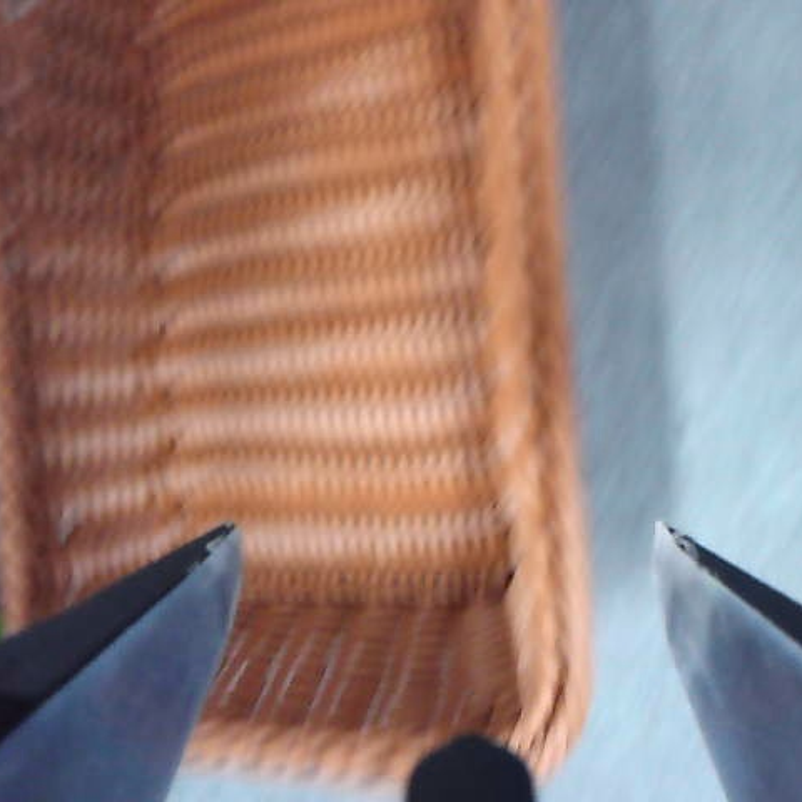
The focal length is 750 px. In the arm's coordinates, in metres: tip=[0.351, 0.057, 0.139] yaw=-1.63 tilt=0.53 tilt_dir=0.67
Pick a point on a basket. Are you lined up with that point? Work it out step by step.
Basket: at (268, 218)
Going straight down, the gripper lands at: (570, 495)
Error right in the image ≈ -0.113 m
Error up in the image ≈ 0.092 m
Image right, in the arm's axes = (cos(yaw), sin(yaw)) = (cos(-1.63), sin(-1.63)) = (-0.059, -0.998)
Image up, in the arm's axes = (-sin(yaw), cos(yaw)) = (0.998, -0.059)
Move = error right × image right + error up × image up = -0.113 × (-0.059, -0.998) + 0.092 × (0.998, -0.059) = (0.098, 0.107) m
Target = tip + move = (0.351, 0.057) + (0.098, 0.107) = (0.449, 0.164) m
Distance to move = √(0.098² + 0.107²) = 0.145 m
Lined up (within 0.02 m)? 0.145 ≥ 0.02, so no
